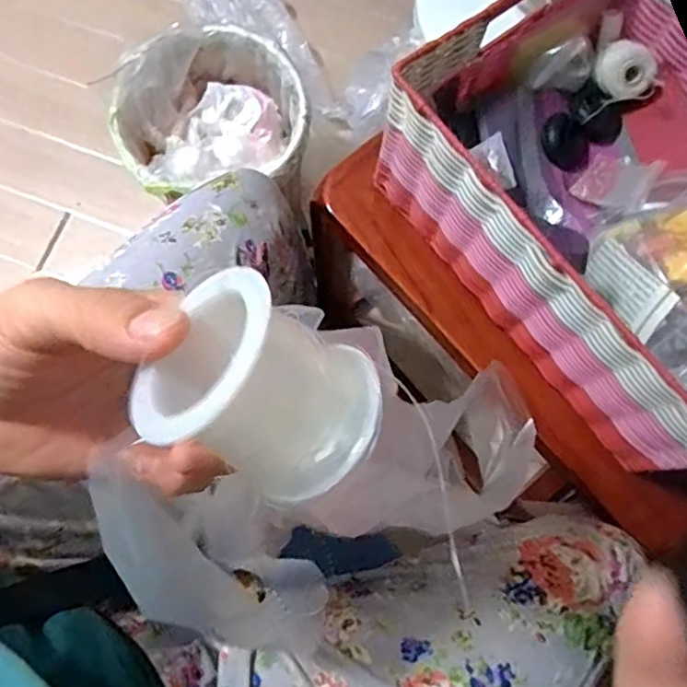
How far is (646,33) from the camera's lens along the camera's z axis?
53.6cm

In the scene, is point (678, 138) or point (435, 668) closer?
point (435, 668)

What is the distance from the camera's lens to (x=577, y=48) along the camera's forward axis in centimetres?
51.7

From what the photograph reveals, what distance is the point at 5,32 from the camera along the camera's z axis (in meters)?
1.147

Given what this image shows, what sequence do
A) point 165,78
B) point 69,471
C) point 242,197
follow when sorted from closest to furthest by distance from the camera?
point 69,471 < point 242,197 < point 165,78

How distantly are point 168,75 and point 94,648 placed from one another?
71.1 cm

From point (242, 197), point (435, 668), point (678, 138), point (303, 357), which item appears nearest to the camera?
point (303, 357)

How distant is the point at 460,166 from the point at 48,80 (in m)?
0.981

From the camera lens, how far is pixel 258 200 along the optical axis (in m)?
0.508

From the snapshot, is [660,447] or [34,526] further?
[660,447]

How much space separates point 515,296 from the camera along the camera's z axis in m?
0.478

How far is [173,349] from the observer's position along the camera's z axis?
162 mm

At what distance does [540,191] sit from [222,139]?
47.9cm

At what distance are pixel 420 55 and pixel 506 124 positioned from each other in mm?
111

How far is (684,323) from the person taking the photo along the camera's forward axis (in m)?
0.424

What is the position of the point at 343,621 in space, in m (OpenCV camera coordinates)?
(0.000, 0.197, 0.439)

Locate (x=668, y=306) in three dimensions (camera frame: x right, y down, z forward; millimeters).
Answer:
(224, -26, 429)

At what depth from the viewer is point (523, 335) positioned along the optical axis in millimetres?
537

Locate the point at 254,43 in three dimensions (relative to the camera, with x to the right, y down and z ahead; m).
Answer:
(-0.122, -0.411, 0.850)

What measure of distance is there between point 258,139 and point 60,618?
676 millimetres

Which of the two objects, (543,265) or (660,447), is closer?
(543,265)

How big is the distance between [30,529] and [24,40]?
1.066m

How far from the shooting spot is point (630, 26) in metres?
0.538
